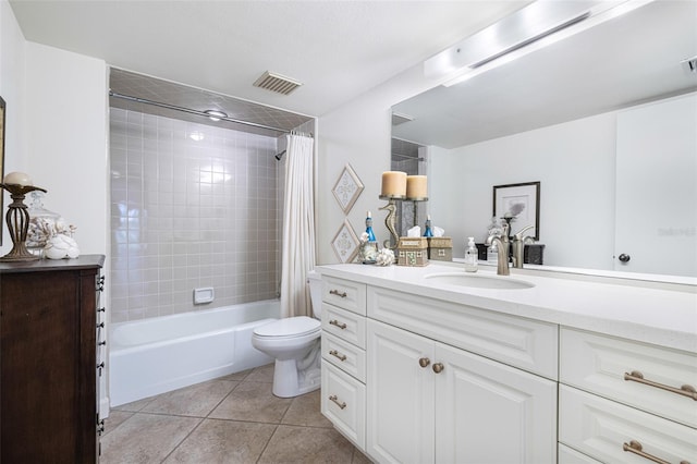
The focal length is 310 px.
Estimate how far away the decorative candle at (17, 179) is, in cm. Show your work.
Edge pixels: (3, 179), (32, 182)
True size ≈ 10.3 cm
Size in the image = √((32 − 3)² + (182 − 179)²) = 29 px
Distance = focal length × true size / size in the image = 310 × 10.3 / 29 = 110.1 cm
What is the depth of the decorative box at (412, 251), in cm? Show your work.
Edge pixels: (396, 254), (427, 254)
True size ≈ 17.9 cm
Size in the image = 427 − 396 = 31 px
Distance = focal length × true size / size in the image = 310 × 17.9 / 31 = 179.0 cm
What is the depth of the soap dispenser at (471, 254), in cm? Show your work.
Edge pixels: (471, 237), (471, 272)
True size ≈ 17.4 cm
Size in the image = 272 − 237 = 35 px
Distance = focal length × true size / size in the image = 310 × 17.4 / 35 = 154.1 cm
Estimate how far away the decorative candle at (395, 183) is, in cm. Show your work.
Edge pixels: (394, 171), (394, 198)
True size ≈ 16.8 cm
Size in the image = 198 − 171 = 27 px
Distance = focal length × true size / size in the image = 310 × 16.8 / 27 = 192.9 cm
